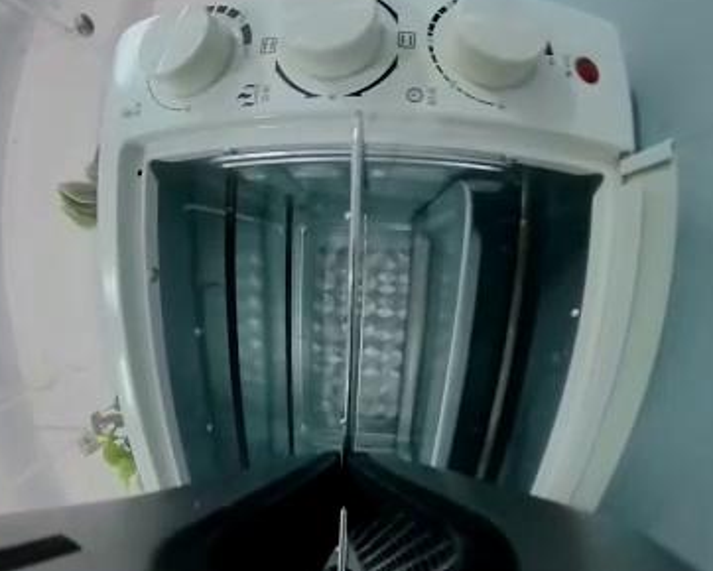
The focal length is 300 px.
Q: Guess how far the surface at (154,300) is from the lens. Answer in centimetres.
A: 13.4 cm
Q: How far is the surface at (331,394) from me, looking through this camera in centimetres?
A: 38.4 cm
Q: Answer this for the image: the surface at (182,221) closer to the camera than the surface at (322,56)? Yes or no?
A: no
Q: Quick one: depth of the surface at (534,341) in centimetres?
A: 16.8 cm
